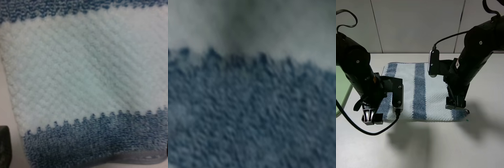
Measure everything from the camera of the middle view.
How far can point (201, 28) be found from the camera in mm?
182

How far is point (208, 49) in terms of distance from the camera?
0.607 ft

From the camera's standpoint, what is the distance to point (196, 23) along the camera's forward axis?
0.596ft

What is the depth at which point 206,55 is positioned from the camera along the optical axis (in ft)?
0.611

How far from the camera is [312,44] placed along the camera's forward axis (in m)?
0.174

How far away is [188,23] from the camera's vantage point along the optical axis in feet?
0.599

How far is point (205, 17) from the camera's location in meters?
0.180

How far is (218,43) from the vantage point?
0.183 m
